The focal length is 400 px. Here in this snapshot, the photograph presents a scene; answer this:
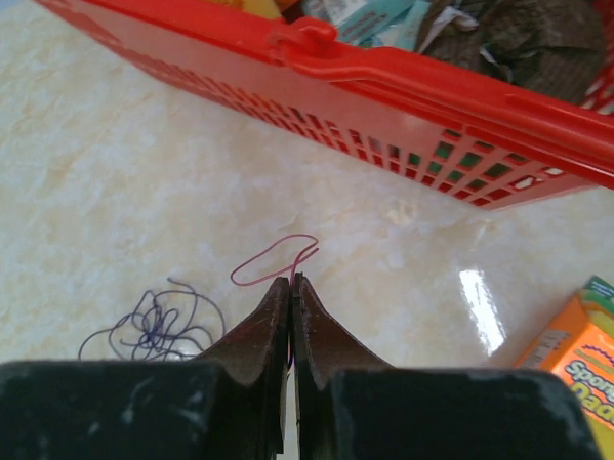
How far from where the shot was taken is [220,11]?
0.159 meters

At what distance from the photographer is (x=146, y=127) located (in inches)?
17.31

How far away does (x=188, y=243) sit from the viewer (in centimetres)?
40.8

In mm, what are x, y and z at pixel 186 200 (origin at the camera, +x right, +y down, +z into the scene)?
(-126, -31, 416)

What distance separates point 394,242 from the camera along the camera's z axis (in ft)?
1.192

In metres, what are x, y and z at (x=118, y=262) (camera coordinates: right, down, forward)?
(-0.201, 0.035, 0.423)

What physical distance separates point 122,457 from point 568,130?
13.5 centimetres

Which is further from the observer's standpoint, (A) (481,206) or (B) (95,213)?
(B) (95,213)

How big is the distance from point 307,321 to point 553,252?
0.312 m

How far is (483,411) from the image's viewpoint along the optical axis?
0.032 meters

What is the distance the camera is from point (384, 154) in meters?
0.303

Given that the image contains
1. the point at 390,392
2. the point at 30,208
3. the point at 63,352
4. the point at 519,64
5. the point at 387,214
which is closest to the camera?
the point at 390,392

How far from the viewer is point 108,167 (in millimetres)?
443

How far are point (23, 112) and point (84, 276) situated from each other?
0.229 meters

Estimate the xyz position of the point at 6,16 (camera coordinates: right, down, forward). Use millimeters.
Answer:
(-391, -278, 513)

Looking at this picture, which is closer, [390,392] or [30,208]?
[390,392]

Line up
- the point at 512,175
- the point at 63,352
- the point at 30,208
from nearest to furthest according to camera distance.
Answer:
1. the point at 512,175
2. the point at 63,352
3. the point at 30,208

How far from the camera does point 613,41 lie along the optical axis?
0.243 m

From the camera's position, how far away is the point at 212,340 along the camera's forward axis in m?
0.387

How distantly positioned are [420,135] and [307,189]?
18.5 centimetres

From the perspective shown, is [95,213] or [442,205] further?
[95,213]

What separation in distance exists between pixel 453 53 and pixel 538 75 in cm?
5.1

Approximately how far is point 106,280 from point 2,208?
0.572 ft
